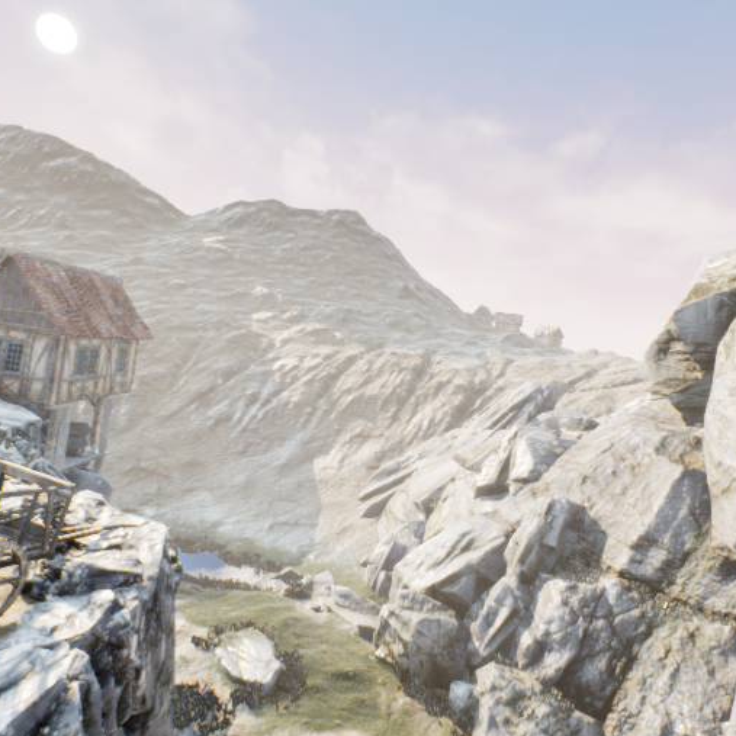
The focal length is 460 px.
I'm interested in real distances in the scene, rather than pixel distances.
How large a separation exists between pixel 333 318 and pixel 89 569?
70023mm

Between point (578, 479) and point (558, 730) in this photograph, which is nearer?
point (558, 730)

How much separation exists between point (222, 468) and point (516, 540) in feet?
88.0

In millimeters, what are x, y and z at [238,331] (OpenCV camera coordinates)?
(-17396, -5018, 64656)

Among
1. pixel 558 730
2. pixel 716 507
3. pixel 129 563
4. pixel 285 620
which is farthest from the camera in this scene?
pixel 285 620

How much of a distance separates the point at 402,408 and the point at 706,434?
33.4 metres

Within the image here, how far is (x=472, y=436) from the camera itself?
3607cm

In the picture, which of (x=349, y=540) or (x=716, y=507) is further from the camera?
(x=349, y=540)

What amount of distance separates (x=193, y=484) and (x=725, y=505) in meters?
34.7

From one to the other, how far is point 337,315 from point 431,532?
173ft

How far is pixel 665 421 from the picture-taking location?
75.7 ft

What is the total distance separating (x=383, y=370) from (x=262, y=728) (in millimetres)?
43284

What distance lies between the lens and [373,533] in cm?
3239

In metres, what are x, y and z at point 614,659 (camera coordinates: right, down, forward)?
(8.67, 10.20, 16.12)

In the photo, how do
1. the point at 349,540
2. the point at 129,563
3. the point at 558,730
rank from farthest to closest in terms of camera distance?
1. the point at 349,540
2. the point at 558,730
3. the point at 129,563

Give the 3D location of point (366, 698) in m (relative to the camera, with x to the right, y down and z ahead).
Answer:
(0.01, 11.74, 17.12)

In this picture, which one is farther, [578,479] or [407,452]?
[407,452]

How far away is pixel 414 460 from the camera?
39.3 meters

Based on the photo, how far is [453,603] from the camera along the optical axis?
21478 mm

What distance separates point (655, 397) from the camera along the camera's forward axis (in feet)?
84.0

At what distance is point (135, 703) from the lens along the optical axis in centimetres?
678

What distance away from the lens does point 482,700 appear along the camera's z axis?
1641 cm

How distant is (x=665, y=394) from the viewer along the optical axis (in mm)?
24796
